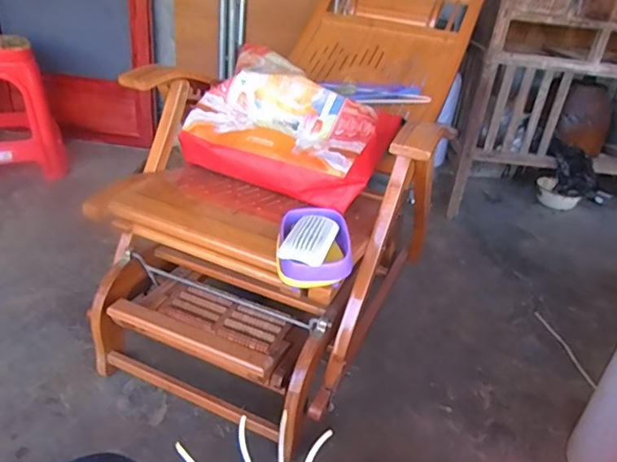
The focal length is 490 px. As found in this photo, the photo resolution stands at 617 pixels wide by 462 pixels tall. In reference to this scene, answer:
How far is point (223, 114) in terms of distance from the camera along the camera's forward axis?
107.4 centimetres

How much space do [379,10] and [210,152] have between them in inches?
31.11

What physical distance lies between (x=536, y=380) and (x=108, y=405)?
0.989m

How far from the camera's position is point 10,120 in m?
2.241

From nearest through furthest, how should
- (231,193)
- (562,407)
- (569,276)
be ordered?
1. (231,193)
2. (562,407)
3. (569,276)

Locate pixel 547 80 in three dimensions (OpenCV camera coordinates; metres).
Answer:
(0.813, -0.514, 1.668)

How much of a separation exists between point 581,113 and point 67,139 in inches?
83.00

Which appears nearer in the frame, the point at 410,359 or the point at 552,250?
the point at 410,359

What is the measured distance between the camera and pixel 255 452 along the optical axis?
93.5 cm

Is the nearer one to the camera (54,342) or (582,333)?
(54,342)

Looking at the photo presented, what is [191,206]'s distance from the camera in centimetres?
97.4

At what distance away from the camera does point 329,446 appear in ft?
3.122

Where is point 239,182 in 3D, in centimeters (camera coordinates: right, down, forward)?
(-15.5, -10.9, 110.2)

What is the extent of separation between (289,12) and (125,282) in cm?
129.9

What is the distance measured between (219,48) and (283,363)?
1.389 metres

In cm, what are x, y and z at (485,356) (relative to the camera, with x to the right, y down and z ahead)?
(45.5, 32.3, 126.0)

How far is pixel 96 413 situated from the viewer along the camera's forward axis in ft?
3.203

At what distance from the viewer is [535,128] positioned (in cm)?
175.0

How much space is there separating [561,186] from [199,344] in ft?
5.008

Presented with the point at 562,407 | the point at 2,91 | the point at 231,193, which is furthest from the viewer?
the point at 2,91

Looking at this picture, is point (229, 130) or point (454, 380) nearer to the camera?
point (229, 130)

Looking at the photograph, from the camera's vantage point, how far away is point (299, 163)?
3.318 ft

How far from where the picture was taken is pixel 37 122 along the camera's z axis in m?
1.866
